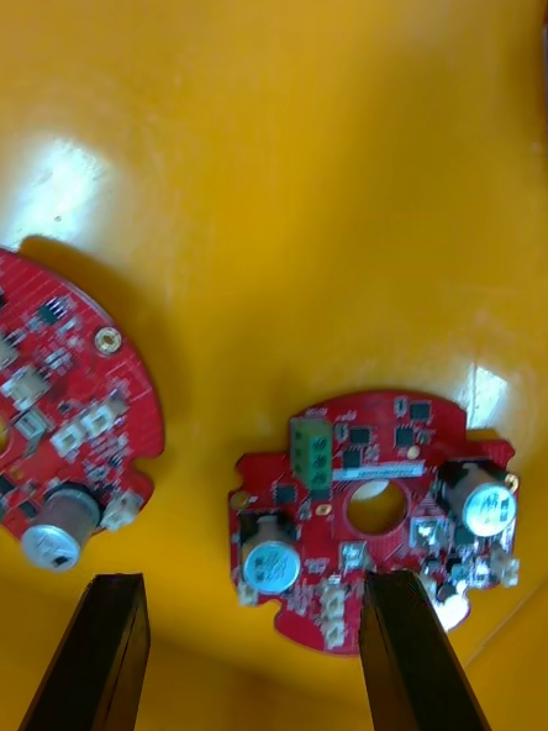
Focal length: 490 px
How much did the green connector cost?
Can't tell from the photo.
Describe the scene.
Two red circuit boards lie on a glossy orange-yellow surface, one cut off by the left edge and one at the lower right. Both carry silver cylindrical components and small white connectors, and the right one has a green connector and a round hole. Two dark gripper fingers reach in from the bottom, and bright reflections show on the surface.
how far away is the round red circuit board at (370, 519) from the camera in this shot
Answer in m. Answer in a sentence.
It's roughly 0.158 metres from the lens.
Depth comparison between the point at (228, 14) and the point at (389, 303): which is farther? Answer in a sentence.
The point at (389, 303) is farther.
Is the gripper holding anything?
It doesn't appear to be.
